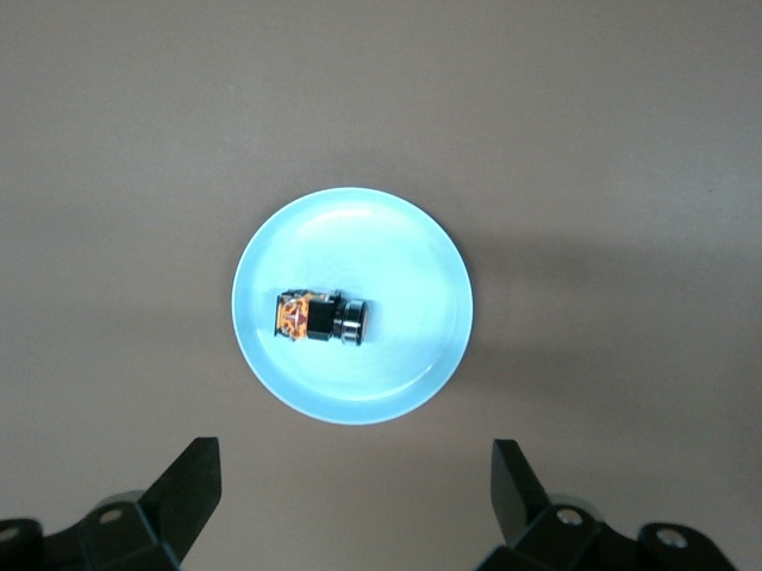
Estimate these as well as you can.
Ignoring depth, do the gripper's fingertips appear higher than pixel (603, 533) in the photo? yes
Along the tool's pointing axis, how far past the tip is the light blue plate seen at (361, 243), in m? 0.202
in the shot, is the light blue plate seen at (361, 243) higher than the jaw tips yes
